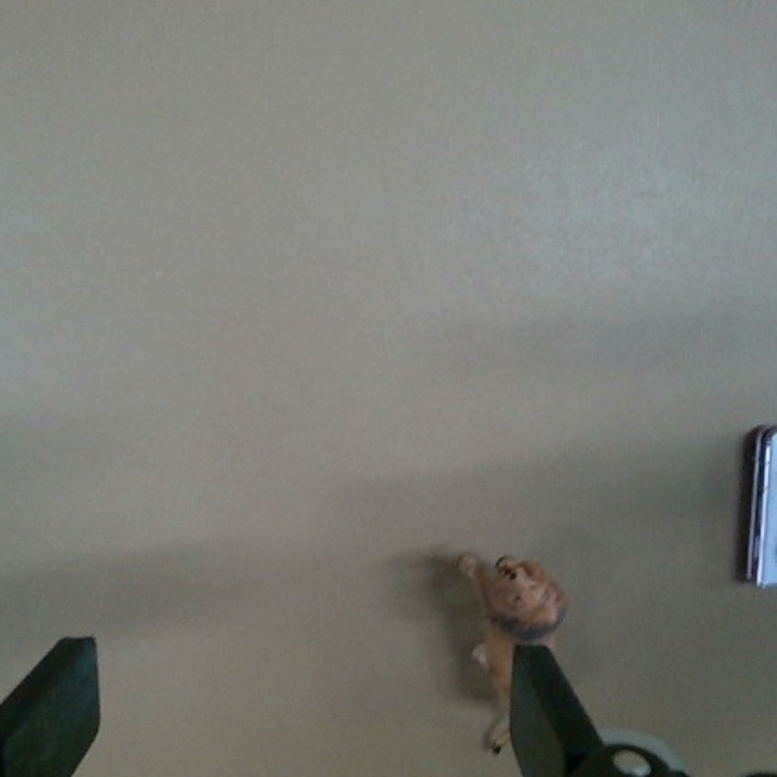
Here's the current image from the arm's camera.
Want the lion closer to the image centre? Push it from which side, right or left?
right

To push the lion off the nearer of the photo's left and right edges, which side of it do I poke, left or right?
left

